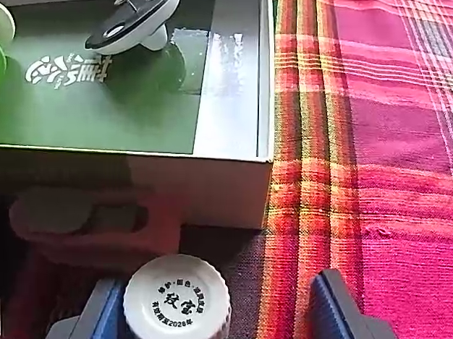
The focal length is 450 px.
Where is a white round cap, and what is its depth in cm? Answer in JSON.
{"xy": [176, 303], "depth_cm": 10.8}
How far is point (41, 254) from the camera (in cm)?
13.4
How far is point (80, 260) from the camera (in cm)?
12.7
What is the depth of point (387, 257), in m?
0.132
